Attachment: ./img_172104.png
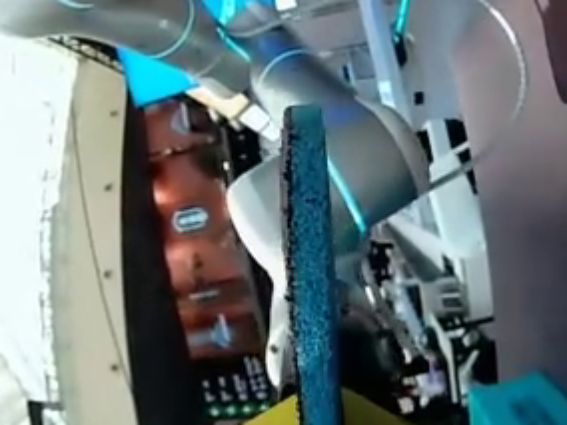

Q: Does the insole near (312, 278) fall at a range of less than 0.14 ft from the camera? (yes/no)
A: No.
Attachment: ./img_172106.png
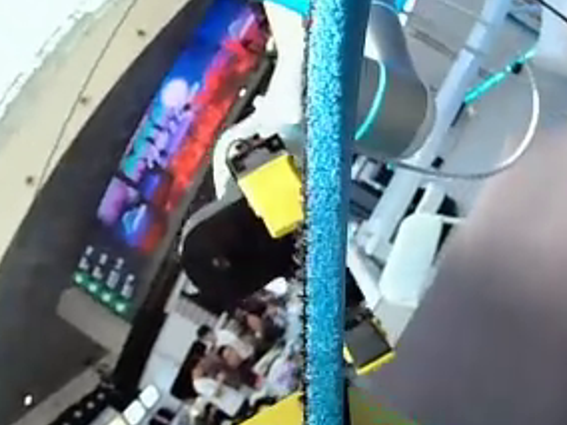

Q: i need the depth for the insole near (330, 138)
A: Roughly 0.2 ft.
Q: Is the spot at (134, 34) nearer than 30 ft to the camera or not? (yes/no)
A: Yes.
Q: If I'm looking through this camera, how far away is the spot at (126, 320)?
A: 23.3 ft from the camera.
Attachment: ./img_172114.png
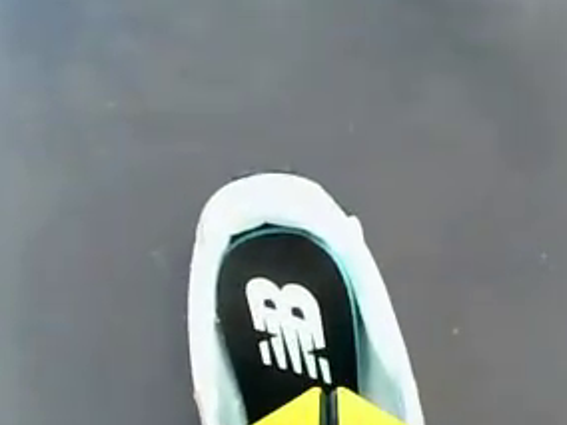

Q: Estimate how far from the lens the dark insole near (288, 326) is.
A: Roughly 0.6 ft.
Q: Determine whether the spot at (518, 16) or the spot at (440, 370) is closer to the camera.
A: I'd say the spot at (440, 370).
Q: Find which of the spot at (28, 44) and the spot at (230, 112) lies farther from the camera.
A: It's the spot at (28, 44).
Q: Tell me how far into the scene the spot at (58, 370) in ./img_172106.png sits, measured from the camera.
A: It's about 21.1 ft away.
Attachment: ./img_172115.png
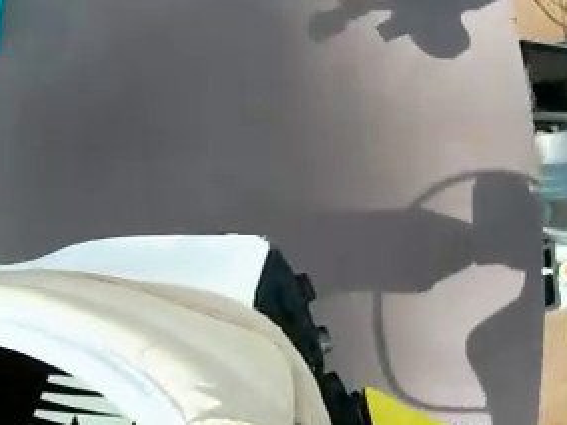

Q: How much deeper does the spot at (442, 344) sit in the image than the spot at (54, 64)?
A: Depth difference is 0.2 ft.
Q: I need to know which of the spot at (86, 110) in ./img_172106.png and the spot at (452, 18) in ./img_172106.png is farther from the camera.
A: It's the spot at (86, 110) in ./img_172106.png.
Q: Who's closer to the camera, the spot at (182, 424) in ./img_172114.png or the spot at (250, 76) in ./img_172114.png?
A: The spot at (182, 424) in ./img_172114.png is closer to the camera.
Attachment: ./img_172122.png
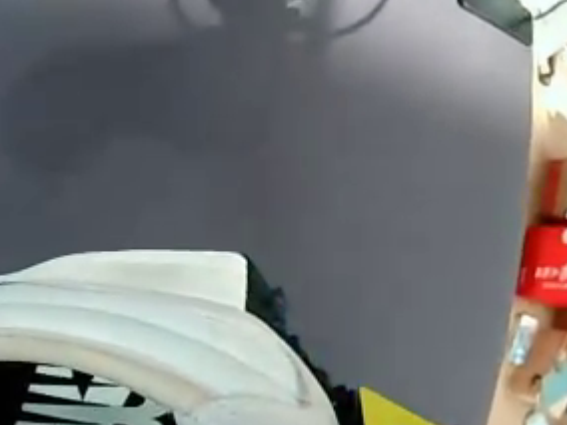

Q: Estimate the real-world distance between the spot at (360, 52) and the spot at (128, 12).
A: Roughly 0.9 ft.
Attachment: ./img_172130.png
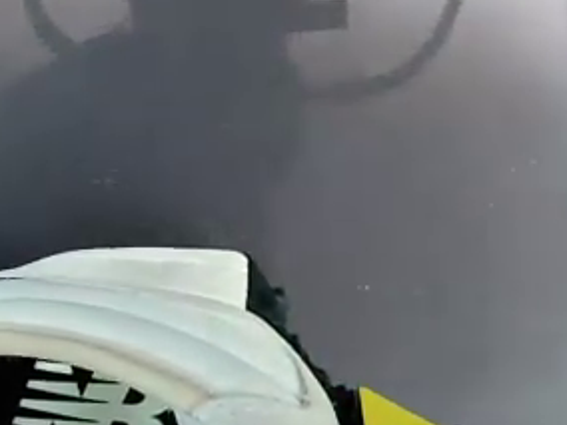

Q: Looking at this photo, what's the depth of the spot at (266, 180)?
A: The spot at (266, 180) sits about 0.7 ft away.
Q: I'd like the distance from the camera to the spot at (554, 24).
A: Around 0.8 ft.
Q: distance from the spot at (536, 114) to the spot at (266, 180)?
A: Around 0.6 ft, point to point.
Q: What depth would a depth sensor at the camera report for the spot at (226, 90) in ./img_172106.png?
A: About 22.1 ft from the camera.
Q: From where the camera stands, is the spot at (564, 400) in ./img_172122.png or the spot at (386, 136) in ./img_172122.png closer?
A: The spot at (386, 136) in ./img_172122.png is closer.
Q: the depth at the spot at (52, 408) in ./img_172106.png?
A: About 19.9 ft from the camera.
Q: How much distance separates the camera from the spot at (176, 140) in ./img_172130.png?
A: Looks like 0.6 ft.
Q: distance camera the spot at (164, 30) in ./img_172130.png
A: Looks like 0.6 ft.
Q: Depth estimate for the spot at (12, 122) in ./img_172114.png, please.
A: I'd estimate 1.0 ft.
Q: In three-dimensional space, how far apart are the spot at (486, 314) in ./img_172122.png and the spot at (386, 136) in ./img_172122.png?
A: The distance is about 0.9 ft.
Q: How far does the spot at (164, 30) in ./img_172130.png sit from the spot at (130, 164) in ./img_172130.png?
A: Somewhere around 0.2 ft.
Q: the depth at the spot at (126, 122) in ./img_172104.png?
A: 21.4 ft from the camera.
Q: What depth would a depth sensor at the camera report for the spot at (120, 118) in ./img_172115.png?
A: Around 1.3 ft.
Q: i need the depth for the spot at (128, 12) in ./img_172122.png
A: It's roughly 1.3 ft from the lens.
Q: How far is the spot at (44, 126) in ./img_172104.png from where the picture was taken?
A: Roughly 16.1 ft from the viewpoint.
